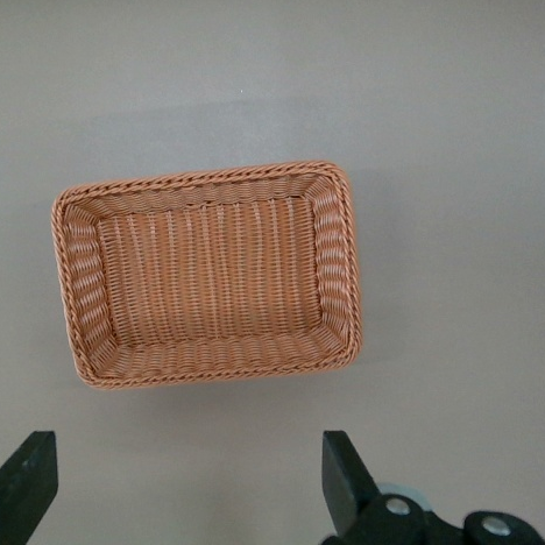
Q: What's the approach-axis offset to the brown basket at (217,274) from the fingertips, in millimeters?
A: 418 millimeters
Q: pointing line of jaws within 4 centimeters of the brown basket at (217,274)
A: Yes
